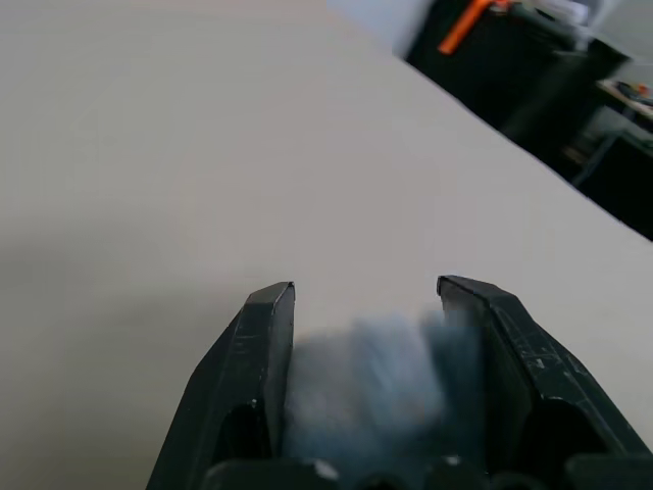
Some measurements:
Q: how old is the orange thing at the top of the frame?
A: Can't tell its age from a photo.
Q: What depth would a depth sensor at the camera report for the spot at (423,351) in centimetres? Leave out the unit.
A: 8.0
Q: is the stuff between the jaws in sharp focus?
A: No, it's blurry.
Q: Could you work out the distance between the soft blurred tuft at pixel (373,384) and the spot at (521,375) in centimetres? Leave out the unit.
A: 2.6
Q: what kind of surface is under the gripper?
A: It's a plain, pale, smooth surface, like a tabletop.
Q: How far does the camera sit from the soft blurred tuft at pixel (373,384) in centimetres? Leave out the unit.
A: 7.6
